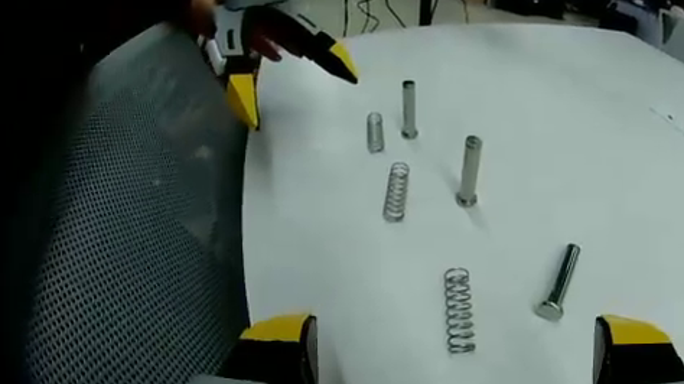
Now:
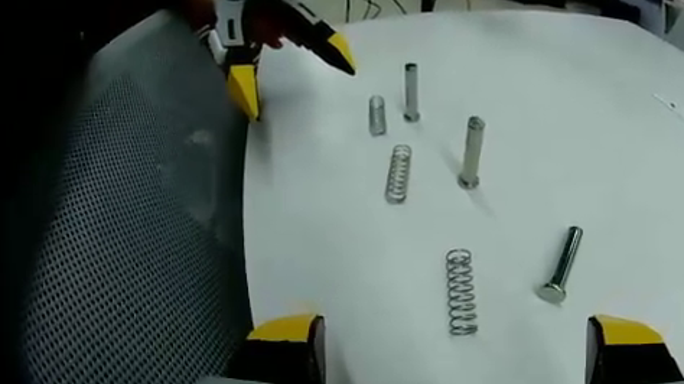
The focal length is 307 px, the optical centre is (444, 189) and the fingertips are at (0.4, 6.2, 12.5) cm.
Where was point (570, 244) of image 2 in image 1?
[567, 262]
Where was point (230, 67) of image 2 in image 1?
[229, 76]
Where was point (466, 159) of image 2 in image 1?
[464, 177]
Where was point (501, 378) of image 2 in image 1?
out of view
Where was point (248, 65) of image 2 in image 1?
[248, 75]
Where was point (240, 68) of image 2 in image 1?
[239, 77]
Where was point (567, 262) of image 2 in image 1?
[565, 280]
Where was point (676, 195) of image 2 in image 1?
[674, 207]
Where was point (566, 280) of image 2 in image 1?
[563, 298]
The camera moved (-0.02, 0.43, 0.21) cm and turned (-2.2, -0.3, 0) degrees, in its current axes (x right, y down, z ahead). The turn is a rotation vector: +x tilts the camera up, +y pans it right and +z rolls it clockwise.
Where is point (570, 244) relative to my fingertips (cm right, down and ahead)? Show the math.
Match in image 1: (567, 262)
Lens distortion: small
With the camera's turn undone = (567, 262) rotated by (2.2, 0.3, 0) degrees = (568, 250)
Parallax in y = 250 - 244 = 6 px, too small to triangulate
Depth by eye: about 19.2 cm
Right of the camera: about 8.5 cm
Down from the camera: about 3.7 cm
From the fingertips = (right, down, depth) - fingertips = (8.5, 3.7, 19.2) - (0.4, 6.2, 12.5) = (8.1, -2.5, 6.7) cm
Between the fingers? no
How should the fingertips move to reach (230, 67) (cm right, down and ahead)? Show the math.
Match in image 1: (229, 76)
Lens distortion: too large to triangulate
Depth by eye: about 19.0 cm
Right of the camera: about -17.4 cm
Down from the camera: about -9.9 cm
From the fingertips = (right, down, depth) - fingertips = (-17.4, -9.9, 19.0) - (0.4, 6.2, 12.5) = (-17.8, -16.1, 6.5) cm
Between the fingers? no
